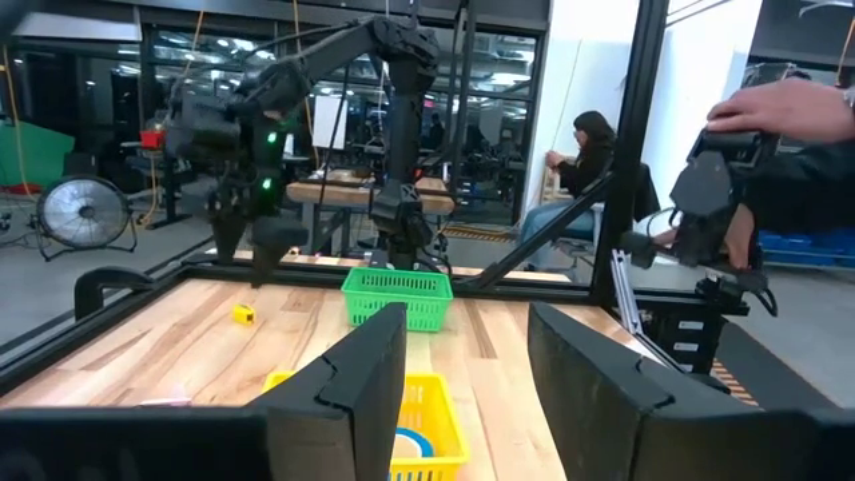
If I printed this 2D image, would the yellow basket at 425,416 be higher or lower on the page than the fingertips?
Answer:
lower
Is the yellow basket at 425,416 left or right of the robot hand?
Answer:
left
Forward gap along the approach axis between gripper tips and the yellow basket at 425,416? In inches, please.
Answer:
8.6
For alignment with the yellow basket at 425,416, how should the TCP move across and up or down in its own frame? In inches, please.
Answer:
0.6 to the left, 8.8 down
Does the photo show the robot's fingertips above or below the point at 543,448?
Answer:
above
